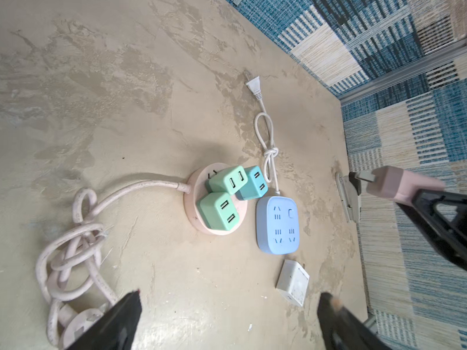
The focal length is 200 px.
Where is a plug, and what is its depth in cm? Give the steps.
Location: (255, 188)
Endpoints: (247, 167), (253, 198)
Apparent size = sqrt((253 - 247)^2 + (198 - 167)^2) = 32 px
Physical size ≈ 4.4 cm
Distance = focal length * physical size / apparent size = 200 * 4.4 / 32 = 27.5 cm
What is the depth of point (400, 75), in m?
0.660
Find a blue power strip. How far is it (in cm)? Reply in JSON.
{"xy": [276, 209], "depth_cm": 36.6}
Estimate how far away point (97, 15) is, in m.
0.254
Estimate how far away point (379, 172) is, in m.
0.189
